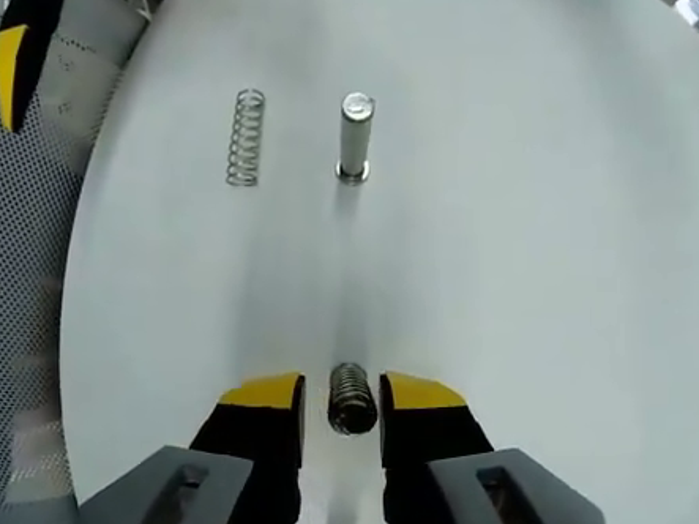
Looking at this photo, what's the depth of the surface at (264, 174)? No need to be exact.
16 cm
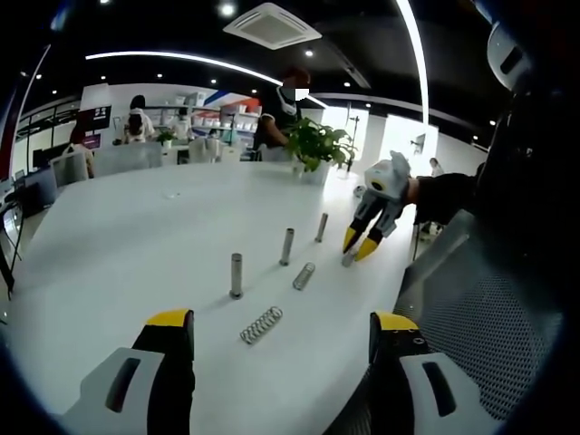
Looking at this photo, what's the depth of the surface at (225, 84)? No need to be exact.
371 cm
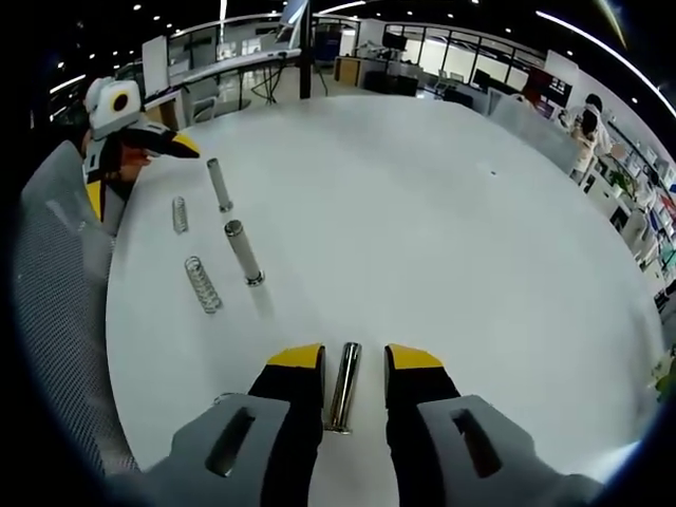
Looking at this photo, what's the depth of the surface at (201, 295)? No need to be exact.
15 cm
